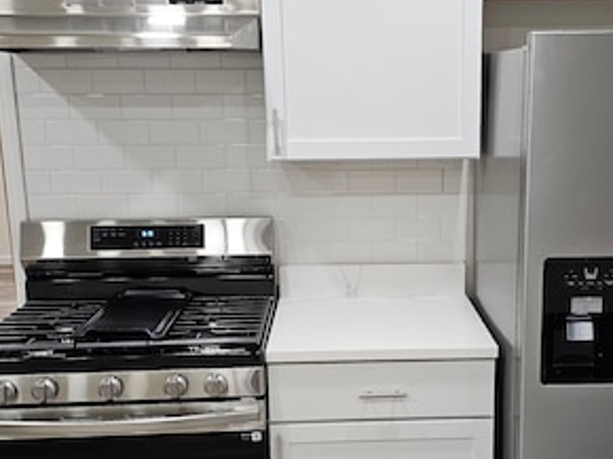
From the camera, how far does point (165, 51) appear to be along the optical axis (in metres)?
2.66

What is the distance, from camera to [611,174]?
1922mm

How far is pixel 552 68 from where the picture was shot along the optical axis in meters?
1.90

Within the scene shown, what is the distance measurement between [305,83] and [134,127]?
2.19 feet

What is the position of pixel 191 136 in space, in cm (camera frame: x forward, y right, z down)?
(280, -36, -29)

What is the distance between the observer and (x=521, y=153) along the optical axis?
6.54 feet

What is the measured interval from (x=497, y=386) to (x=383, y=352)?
1.11 feet

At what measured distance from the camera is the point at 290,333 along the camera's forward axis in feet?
7.78

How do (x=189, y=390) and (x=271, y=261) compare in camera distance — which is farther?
(x=271, y=261)

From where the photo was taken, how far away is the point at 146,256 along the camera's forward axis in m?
2.78

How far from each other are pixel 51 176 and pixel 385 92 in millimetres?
1125

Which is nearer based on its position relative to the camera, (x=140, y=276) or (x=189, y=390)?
(x=189, y=390)

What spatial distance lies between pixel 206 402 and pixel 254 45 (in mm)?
972

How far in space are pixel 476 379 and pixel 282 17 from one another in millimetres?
1099

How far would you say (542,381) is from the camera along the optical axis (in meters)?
2.01

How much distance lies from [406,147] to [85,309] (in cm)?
106

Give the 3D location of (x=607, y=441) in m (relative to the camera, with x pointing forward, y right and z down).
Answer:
(2.02, 0.74, 0.52)

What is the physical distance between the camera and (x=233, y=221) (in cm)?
276

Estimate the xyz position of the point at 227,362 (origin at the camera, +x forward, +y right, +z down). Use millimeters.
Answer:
(2172, -196, 336)

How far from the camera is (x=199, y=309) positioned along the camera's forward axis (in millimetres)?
2579
